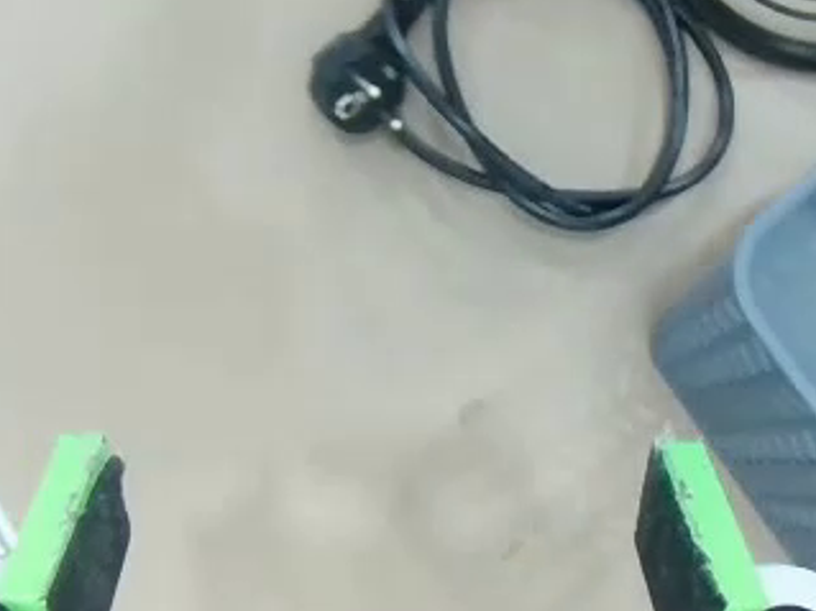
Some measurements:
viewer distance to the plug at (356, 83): 37.1 centimetres
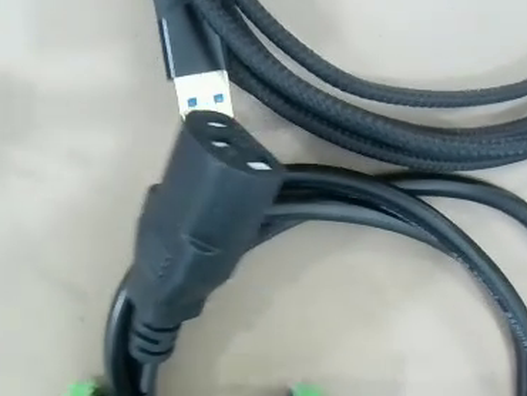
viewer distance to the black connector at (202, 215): 9.0 centimetres
